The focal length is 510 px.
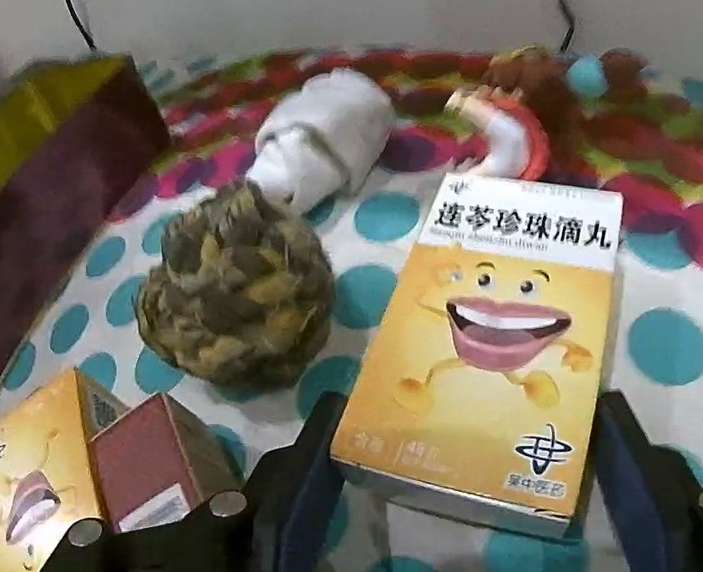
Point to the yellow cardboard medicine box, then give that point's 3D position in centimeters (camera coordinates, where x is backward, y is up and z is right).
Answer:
[489,339], at (-10.7, -1.1, 2.9)

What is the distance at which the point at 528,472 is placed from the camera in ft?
0.29

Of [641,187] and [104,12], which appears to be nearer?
[641,187]

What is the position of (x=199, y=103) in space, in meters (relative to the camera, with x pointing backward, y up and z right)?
(-0.281, 0.104, -0.093)

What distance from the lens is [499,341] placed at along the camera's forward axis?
10.6 centimetres

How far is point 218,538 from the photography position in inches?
2.75

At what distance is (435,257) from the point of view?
12.3 centimetres

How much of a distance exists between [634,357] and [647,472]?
5.6cm

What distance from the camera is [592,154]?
17.1 centimetres

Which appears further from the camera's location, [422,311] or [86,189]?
[86,189]

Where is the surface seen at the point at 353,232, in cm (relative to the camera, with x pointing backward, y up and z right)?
(-17.5, 1.8, 0.0)

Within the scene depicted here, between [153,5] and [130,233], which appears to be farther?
[153,5]

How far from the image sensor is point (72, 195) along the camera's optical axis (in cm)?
19.6

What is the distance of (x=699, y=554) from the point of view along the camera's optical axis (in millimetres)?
56

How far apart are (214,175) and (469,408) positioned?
6.59 inches

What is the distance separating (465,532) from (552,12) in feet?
0.71

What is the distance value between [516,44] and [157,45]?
0.26 metres

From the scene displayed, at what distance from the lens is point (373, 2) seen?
241 millimetres
